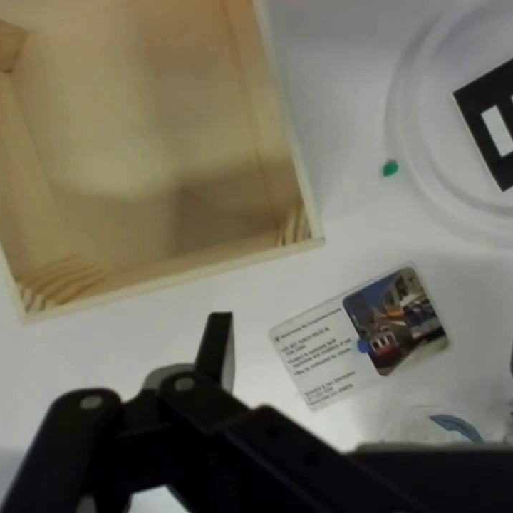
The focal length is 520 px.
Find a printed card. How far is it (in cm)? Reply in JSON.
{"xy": [318, 364], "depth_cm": 28.1}
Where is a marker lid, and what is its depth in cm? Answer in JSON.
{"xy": [432, 135], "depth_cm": 25.5}
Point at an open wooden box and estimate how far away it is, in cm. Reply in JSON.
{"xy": [175, 272], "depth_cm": 21.1}
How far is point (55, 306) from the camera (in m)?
0.216
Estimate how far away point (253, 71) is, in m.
0.248
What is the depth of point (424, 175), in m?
0.259
